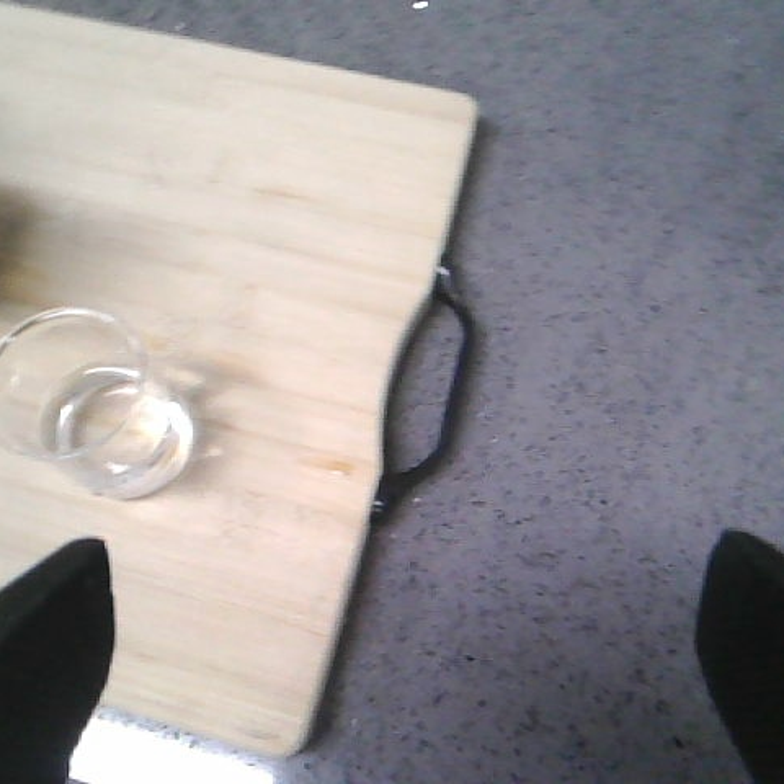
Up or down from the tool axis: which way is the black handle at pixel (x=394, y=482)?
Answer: Down
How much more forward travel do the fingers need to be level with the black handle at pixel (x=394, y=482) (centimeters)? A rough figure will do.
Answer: Approx. 16 centimeters
